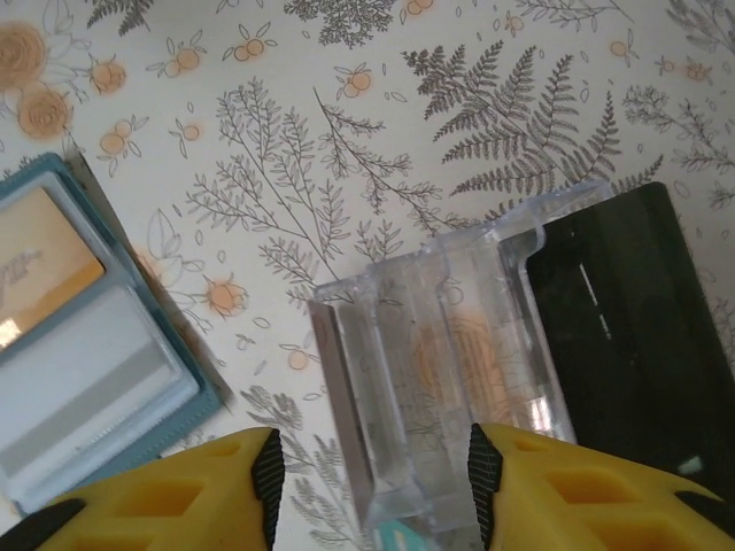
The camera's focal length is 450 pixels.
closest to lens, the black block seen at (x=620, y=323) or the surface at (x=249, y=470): The surface at (x=249, y=470).
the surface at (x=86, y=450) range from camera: 20 centimeters.
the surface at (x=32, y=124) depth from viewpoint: 24 centimeters.
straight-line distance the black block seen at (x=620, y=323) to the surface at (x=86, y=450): 22 centimeters.
